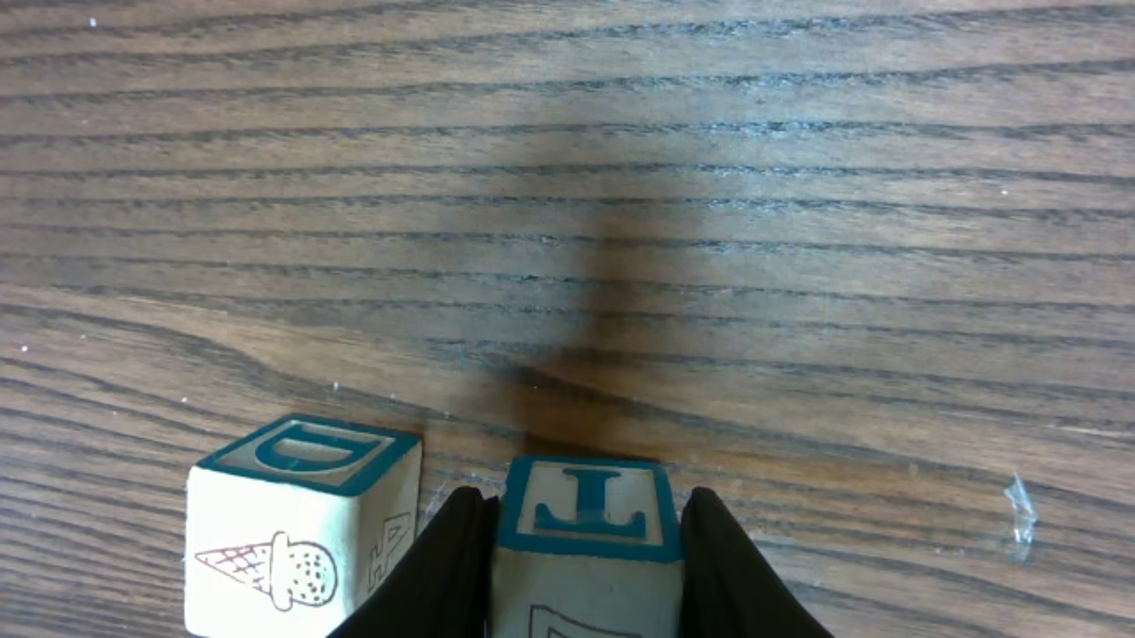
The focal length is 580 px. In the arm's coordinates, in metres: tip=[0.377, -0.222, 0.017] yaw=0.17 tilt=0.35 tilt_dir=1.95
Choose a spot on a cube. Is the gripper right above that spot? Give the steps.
Cube: pixel (589, 564)
Spot straight below the gripper: (564, 523)
Error right in the picture ~ 0.005 m
Error up in the picture ~ 0.004 m
Picture right, in the arm's axes = (cos(yaw), sin(yaw)) = (cos(0.17), sin(0.17)) = (0.986, 0.169)
Picture up, in the arm's axes = (-sin(yaw), cos(yaw)) = (-0.169, 0.986)
Move = error right * picture right + error up * picture up = 0.005 * (0.986, 0.169) + 0.004 * (-0.169, 0.986) = (0.004, 0.005) m
Goal = tip + move = (0.377, -0.222) + (0.004, 0.005) = (0.381, -0.217) m
Length of the move = sqrt(0.004**2 + 0.005**2) = 0.006 m
Lined up (within 0.02 m)? 0.006 < 0.02, so yes
